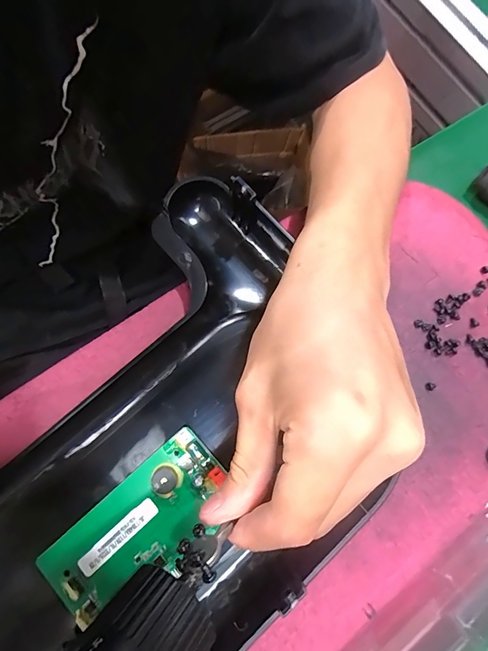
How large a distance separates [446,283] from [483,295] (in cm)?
2.8

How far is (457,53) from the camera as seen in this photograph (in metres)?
0.33

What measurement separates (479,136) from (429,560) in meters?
0.31

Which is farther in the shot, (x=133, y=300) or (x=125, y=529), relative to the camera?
(x=133, y=300)

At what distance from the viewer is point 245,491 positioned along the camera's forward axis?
148mm

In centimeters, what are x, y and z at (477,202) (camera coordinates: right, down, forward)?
(17.9, -9.4, 28.5)

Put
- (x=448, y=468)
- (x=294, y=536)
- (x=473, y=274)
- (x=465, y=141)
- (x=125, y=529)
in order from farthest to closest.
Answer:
(x=465, y=141)
(x=473, y=274)
(x=448, y=468)
(x=125, y=529)
(x=294, y=536)

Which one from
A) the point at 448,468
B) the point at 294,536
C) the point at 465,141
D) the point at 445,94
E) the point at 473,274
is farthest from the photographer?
the point at 445,94

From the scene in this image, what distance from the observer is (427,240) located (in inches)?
10.23

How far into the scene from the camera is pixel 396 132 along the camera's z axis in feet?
0.77

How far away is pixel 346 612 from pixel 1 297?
405 mm

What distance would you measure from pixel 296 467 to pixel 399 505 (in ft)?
0.48

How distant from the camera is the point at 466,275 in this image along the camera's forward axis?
0.849ft

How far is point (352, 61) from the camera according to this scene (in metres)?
0.26

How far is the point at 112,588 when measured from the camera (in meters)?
0.20

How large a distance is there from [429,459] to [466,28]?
362 millimetres

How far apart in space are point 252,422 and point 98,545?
0.423ft

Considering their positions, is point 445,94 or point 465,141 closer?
point 465,141

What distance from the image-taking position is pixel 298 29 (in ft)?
0.77

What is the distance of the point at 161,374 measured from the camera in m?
0.23

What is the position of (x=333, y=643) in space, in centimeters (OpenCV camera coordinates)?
(5.0, 17.8, 20.9)

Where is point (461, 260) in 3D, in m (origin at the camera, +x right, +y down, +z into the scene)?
(0.152, -0.045, 0.260)

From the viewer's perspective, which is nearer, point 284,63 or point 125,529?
point 125,529
